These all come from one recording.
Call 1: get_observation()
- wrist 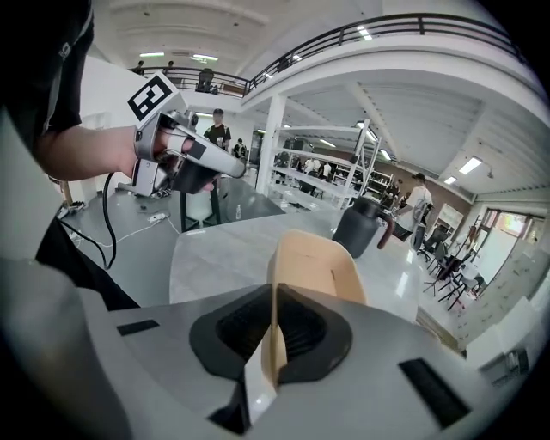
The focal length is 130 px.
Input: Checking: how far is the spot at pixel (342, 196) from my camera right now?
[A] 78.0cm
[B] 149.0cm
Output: [B] 149.0cm
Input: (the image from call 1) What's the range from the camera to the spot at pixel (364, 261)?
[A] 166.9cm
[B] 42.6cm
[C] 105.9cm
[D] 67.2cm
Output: [B] 42.6cm
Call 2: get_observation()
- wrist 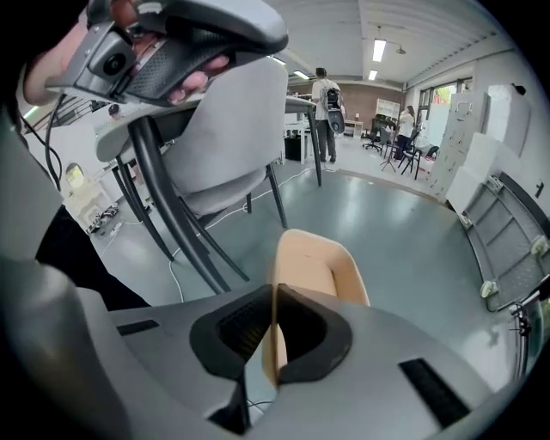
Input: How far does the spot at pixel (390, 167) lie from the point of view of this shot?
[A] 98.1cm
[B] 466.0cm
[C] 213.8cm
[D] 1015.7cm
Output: [C] 213.8cm
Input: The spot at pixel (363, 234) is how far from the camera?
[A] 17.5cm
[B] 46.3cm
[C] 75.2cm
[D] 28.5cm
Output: [C] 75.2cm
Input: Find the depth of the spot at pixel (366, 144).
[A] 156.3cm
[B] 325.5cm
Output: [B] 325.5cm
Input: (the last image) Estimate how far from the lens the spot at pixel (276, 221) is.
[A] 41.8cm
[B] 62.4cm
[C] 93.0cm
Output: [C] 93.0cm
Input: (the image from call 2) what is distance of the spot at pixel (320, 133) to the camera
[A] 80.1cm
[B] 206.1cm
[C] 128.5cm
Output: [B] 206.1cm
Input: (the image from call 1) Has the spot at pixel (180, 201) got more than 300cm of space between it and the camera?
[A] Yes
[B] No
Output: [B] No
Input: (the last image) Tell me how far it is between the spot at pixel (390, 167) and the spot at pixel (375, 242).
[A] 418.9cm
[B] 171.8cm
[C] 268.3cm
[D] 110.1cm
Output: [C] 268.3cm
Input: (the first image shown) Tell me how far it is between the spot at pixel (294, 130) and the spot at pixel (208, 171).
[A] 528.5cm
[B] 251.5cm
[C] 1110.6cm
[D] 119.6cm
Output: [B] 251.5cm
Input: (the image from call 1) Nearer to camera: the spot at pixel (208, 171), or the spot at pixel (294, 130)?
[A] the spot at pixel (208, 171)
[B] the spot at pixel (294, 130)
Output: [A] the spot at pixel (208, 171)
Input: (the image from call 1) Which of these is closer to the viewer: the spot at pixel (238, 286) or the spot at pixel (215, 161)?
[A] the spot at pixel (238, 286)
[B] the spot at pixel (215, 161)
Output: [B] the spot at pixel (215, 161)
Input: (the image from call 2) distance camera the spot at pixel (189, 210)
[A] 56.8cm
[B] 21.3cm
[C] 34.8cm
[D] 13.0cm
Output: [C] 34.8cm
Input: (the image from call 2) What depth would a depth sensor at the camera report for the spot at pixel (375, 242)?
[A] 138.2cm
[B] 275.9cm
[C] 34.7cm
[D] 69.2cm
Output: [D] 69.2cm
